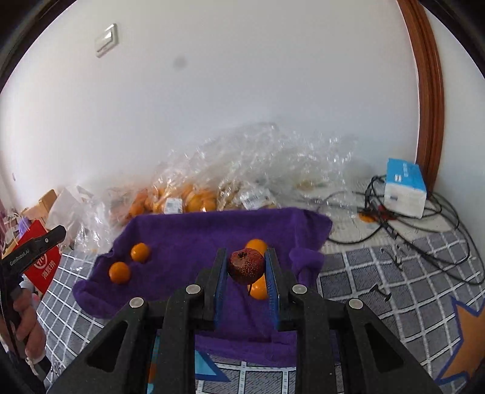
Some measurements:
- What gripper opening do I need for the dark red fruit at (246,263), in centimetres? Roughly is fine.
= 2
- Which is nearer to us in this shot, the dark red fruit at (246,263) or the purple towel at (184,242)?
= dark red fruit
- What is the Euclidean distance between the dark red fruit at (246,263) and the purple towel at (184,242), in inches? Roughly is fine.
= 9
